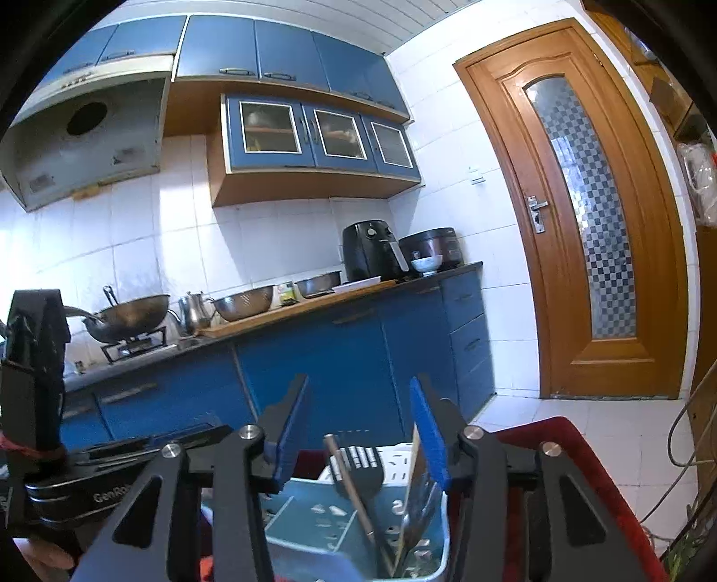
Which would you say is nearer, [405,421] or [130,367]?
[130,367]

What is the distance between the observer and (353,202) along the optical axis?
1552 millimetres

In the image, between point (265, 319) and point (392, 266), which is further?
point (392, 266)

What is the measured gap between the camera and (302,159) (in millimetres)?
988

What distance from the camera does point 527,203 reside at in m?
1.081

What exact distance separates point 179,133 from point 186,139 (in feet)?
0.169

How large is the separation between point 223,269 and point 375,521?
1.141m

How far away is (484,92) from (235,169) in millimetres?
1312

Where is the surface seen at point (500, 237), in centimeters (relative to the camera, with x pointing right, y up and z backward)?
(73.0, 38.4, -125.3)

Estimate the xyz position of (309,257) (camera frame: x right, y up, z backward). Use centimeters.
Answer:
(-25.1, 27.0, -135.0)

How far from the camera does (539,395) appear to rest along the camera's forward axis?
1247 millimetres

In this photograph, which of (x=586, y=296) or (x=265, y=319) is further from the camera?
(x=586, y=296)

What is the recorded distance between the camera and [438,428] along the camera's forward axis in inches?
3.20

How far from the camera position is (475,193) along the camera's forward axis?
1.284 m

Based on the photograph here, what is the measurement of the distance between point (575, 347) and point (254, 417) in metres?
1.411

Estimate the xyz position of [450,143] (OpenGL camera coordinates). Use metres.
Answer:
(0.513, 0.947, -1.287)

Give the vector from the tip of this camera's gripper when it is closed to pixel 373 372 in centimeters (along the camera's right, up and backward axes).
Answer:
(4.5, -16.4, -75.4)

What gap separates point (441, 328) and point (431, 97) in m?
1.364

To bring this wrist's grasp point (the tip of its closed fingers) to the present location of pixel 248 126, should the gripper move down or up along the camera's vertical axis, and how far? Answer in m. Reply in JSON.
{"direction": "up", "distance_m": 0.763}

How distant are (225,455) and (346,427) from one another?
0.800 m

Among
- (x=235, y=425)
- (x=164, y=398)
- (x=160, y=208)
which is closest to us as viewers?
(x=164, y=398)

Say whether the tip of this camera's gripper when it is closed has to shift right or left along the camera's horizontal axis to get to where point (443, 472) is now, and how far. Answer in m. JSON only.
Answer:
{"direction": "right", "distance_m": 0.023}

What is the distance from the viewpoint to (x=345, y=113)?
1.152 metres

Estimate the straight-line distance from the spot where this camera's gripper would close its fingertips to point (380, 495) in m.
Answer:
0.100

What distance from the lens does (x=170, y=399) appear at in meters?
0.499

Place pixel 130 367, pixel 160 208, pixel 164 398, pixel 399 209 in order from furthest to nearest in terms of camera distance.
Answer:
pixel 399 209
pixel 160 208
pixel 164 398
pixel 130 367

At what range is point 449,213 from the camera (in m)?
1.440
